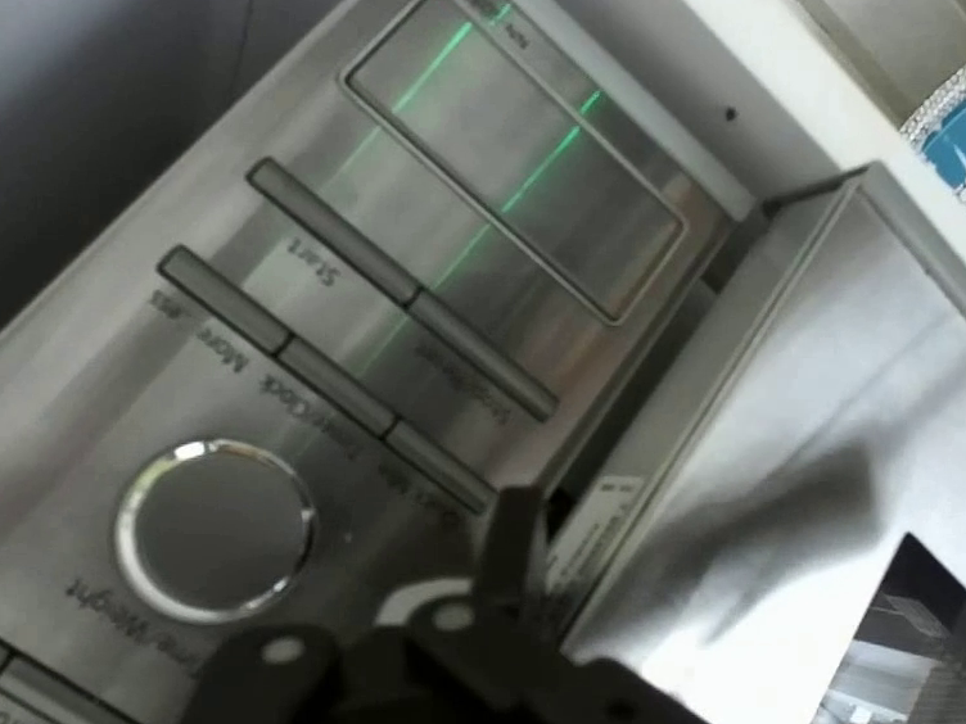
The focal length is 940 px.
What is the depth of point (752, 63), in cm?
19.9
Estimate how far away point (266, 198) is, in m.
0.162
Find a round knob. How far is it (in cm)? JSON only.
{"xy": [216, 520], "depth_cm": 14.6}
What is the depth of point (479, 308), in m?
0.179
